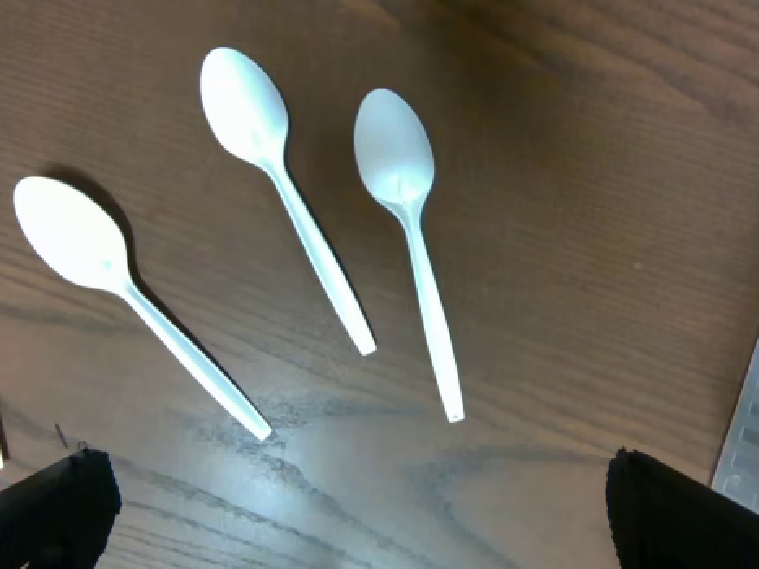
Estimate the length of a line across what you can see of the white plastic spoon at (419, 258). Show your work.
True span ≈ 17.0 cm
Endpoints: (377, 89), (459, 419)
Span in pixels = sqrt((459 - 377)^2 + (419 - 89)^2) = 340 px
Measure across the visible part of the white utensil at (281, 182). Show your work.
True span ≈ 16.8 cm
Endpoints: (214, 49), (366, 352)
Span in pixels = sqrt((366 - 214)^2 + (352 - 49)^2) = 339 px
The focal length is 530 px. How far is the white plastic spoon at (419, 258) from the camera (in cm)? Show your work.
Depth = focal length * true span / span in pixels = 530 * 17.0 / 340 = 26.5 cm
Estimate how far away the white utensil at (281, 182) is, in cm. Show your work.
Depth = focal length * true span / span in pixels = 530 * 16.8 / 339 = 26.3 cm
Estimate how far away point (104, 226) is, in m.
0.26
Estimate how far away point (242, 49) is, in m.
0.26
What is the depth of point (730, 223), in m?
0.26
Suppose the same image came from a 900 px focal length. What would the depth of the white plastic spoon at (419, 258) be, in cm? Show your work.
Depth = focal length * true span / span in pixels = 900 * 17.0 / 340 = 45.0 cm
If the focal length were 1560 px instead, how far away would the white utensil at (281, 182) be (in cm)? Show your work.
Depth = focal length * true span / span in pixels = 1560 * 16.8 / 339 = 77.3 cm
